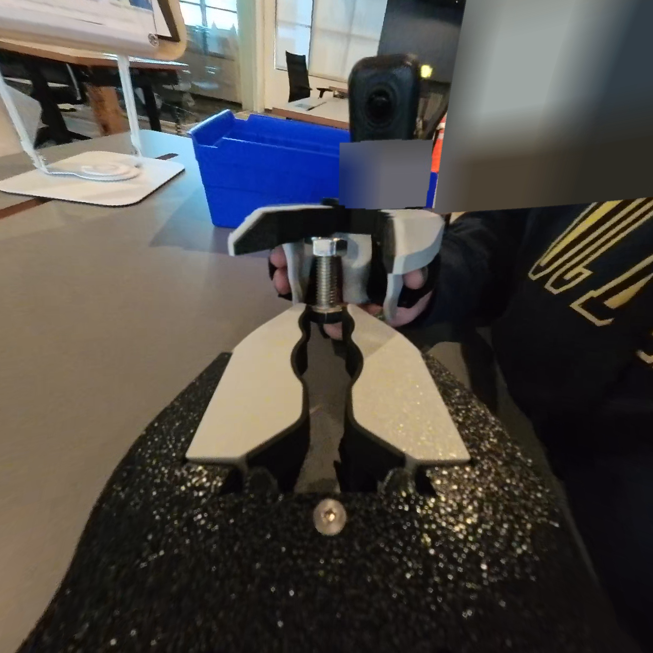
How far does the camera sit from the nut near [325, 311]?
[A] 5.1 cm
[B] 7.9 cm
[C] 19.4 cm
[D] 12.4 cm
[D]
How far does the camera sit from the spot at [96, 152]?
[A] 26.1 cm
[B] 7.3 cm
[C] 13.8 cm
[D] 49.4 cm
[D]
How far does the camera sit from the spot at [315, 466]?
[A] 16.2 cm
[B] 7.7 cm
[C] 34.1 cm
[A]
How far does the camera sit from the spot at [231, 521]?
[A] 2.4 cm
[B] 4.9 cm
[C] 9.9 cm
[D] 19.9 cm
[B]
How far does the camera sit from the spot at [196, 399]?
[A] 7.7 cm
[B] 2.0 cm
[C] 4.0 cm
[A]
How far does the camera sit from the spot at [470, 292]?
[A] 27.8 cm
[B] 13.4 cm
[A]
